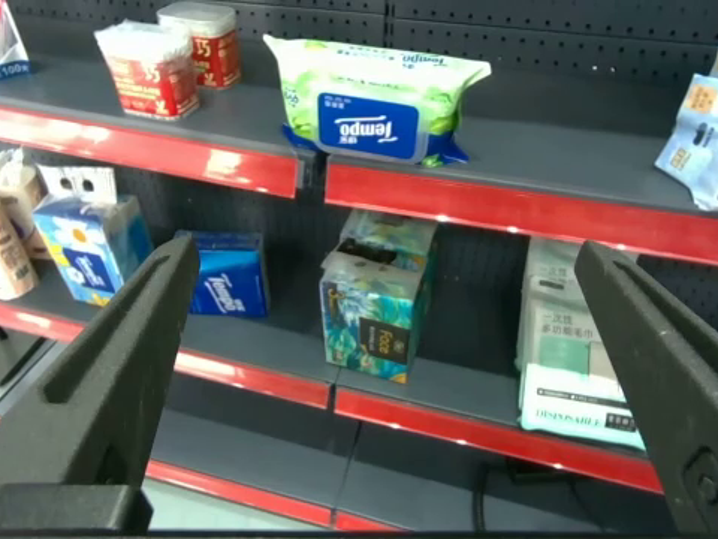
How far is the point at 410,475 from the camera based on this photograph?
1008 millimetres

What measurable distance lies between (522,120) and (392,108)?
0.201 meters

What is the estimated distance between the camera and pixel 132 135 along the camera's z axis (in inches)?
21.18

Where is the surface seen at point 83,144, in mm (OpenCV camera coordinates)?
(-313, -141, 560)

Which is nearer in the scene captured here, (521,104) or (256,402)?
(521,104)

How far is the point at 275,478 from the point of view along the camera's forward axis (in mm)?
1004

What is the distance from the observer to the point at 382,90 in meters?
0.437

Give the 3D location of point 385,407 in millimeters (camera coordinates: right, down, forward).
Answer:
(39, 207, 738)

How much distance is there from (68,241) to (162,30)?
0.416m

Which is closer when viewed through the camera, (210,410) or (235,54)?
(235,54)

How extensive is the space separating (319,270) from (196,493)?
59.0 cm

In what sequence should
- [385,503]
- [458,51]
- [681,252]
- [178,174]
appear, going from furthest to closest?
[385,503], [458,51], [178,174], [681,252]

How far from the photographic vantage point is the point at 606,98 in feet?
2.009

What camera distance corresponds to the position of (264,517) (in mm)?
1055

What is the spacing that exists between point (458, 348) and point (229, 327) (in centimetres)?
39.0

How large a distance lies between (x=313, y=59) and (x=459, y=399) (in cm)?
52.1

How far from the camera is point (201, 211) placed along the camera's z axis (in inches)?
38.34

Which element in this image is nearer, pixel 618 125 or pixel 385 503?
pixel 618 125

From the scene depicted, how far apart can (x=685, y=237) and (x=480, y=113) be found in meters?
0.255

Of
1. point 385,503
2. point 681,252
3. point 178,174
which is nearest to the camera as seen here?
point 681,252

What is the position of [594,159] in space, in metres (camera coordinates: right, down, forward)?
(0.235, -0.110, 0.500)

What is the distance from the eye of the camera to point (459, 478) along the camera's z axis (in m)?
1.003

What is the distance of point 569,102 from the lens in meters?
0.602
